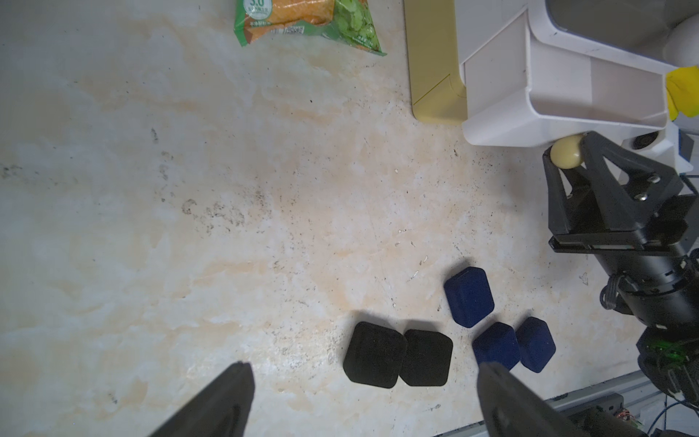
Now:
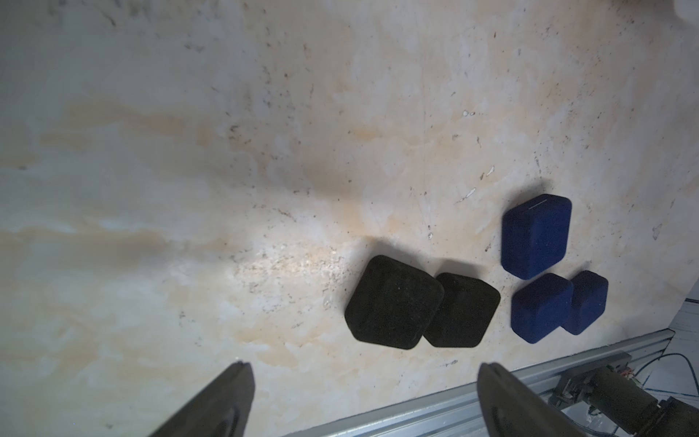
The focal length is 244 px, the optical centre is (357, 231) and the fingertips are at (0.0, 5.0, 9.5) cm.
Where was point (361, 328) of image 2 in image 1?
[354, 372]
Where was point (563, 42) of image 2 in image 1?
[450, 185]
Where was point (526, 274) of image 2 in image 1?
[468, 323]
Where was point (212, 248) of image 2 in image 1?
[263, 328]
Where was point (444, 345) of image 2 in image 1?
[418, 384]
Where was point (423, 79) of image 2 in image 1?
[371, 220]
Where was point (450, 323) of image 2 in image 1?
[417, 365]
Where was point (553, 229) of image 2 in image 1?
[476, 290]
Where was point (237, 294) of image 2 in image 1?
[275, 356]
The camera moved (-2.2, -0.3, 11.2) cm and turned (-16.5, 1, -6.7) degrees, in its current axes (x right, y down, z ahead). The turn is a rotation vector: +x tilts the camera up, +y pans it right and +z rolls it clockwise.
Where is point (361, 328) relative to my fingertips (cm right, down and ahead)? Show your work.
Match in image 1: (354, 372)
Lens distortion: small, but non-square pixels can throw off triangulation
Depth by eye ≈ 15.6 cm
Right of the camera ≈ 0.3 cm
Down from the camera ≈ 5.8 cm
Offset = (right, down, depth) - fingertips = (0.3, 5.8, 15.6) - (0.0, 5.0, 9.5) = (0.3, 0.8, 6.1) cm
Between the fingers? no
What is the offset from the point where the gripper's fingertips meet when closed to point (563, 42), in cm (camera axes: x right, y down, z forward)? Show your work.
Match in image 1: (450, 185)
Lens distortion: small
Corrected for the turn = (450, 185) rotated by (16.5, -1, 6.7) degrees = (463, 119)
Shift in x = 463 - 563 = -100 px
Pixels from centre = 463 - 357 = 106 px
Depth = (focal length × move right - pixels from centre × move ahead) / shift = (244 × (-2.2) - 106 × 11.2) / (-100) = (-536.8 - 1187.2) / (-100) = -1724 / (-100) = 17.2 cm
Right of the camera ≈ 14.5 cm
Down from the camera ≈ -12.5 cm
Offset = (right, down, depth) - fingertips = (14.5, -12.5, 17.2) - (0.0, 5.0, 9.5) = (14.5, -17.5, 7.7) cm
Between the fingers? no
